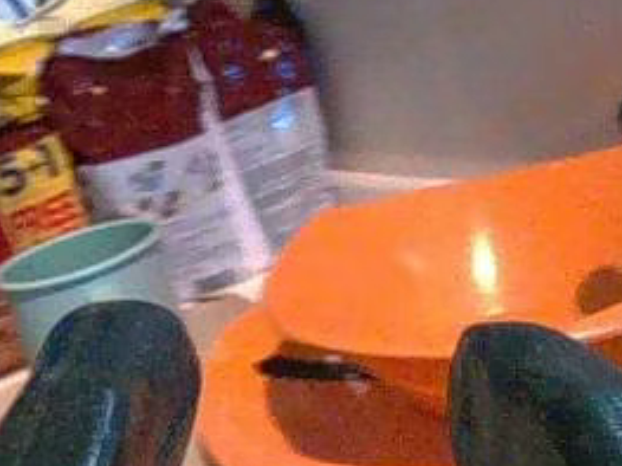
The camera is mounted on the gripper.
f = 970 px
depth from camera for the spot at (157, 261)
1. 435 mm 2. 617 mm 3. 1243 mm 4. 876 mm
1
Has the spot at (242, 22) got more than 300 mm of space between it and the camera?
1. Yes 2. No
1
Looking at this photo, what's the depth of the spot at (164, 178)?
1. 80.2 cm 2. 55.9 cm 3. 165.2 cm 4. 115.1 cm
2
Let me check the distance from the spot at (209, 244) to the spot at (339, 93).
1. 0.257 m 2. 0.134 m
2
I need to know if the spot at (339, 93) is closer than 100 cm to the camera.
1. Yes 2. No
1
